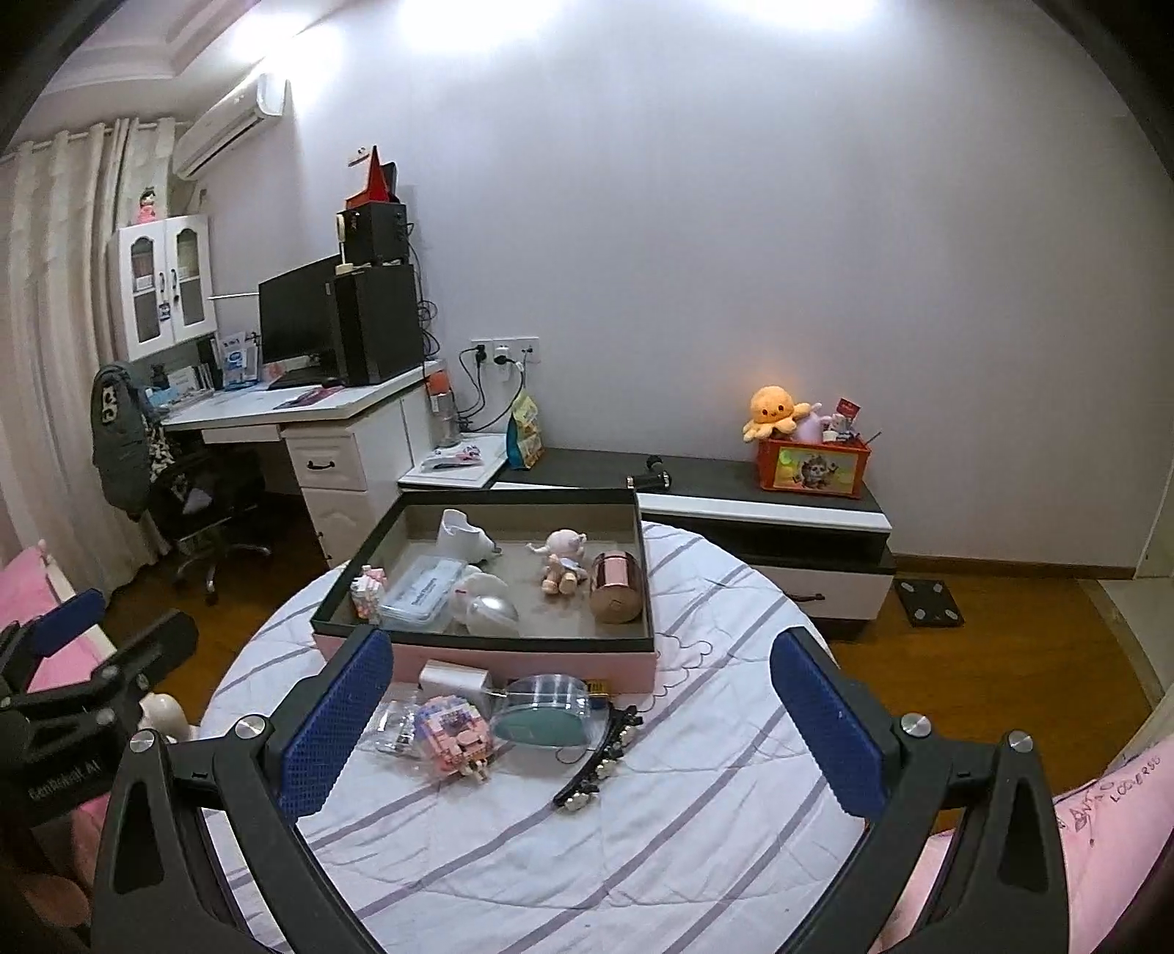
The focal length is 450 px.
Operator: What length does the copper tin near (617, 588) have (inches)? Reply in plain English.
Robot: 2.6 inches or so.
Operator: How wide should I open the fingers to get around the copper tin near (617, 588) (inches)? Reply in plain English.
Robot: About 1.8 inches.
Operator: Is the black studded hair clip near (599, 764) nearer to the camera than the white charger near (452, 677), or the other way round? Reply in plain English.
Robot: Should be the black studded hair clip.
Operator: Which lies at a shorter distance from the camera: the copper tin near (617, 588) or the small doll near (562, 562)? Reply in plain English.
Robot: Closer: the copper tin
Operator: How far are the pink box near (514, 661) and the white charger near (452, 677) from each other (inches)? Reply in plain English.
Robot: That's roughly 1.9 inches.
